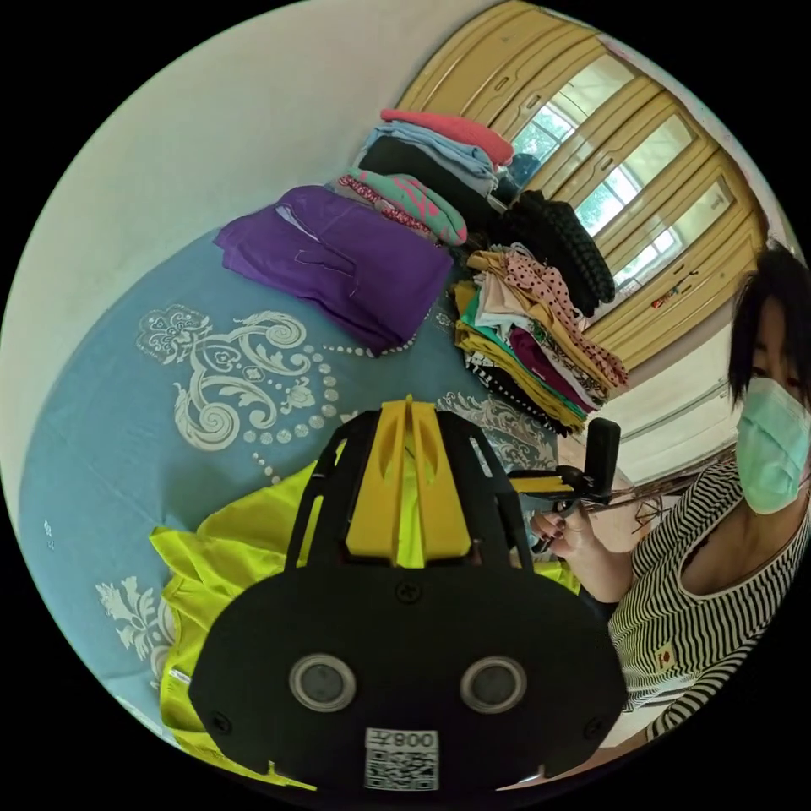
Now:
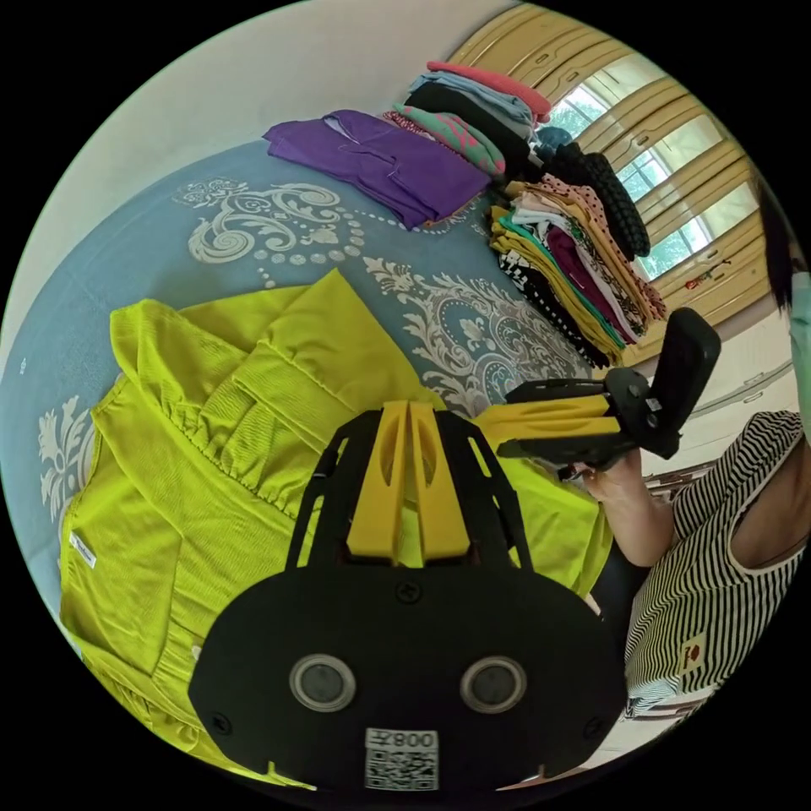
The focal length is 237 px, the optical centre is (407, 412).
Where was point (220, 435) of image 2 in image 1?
hidden
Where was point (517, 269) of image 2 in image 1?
[482, 370]
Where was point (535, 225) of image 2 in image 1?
[498, 326]
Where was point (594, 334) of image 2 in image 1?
[556, 413]
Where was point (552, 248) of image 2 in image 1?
[515, 347]
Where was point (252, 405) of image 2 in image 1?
hidden
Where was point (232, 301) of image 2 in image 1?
[246, 501]
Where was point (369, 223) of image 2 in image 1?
[338, 362]
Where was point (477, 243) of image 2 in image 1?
[443, 347]
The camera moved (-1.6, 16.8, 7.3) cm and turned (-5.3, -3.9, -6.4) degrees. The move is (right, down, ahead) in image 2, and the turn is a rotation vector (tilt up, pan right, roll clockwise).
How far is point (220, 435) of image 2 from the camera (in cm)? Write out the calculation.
Match in image 1: hidden, so can't triangulate
Depth ≈ 14.5 cm
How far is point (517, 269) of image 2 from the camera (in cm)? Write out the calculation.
Match in image 1: (482, 370)
Lens distortion: too large to triangulate
Depth ≈ 38.5 cm
